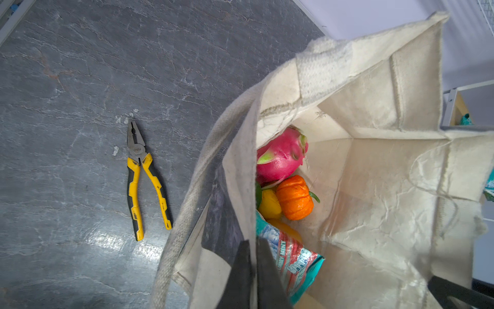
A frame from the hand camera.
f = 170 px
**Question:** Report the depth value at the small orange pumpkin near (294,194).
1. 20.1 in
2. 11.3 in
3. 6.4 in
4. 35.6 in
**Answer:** 2.

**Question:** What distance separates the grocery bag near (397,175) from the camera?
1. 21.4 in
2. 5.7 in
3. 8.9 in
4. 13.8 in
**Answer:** 3.

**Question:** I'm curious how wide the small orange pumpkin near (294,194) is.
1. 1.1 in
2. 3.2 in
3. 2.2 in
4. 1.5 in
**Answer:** 3.

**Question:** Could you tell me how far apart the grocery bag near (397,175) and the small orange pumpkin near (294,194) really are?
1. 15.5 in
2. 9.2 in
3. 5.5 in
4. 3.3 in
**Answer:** 3.

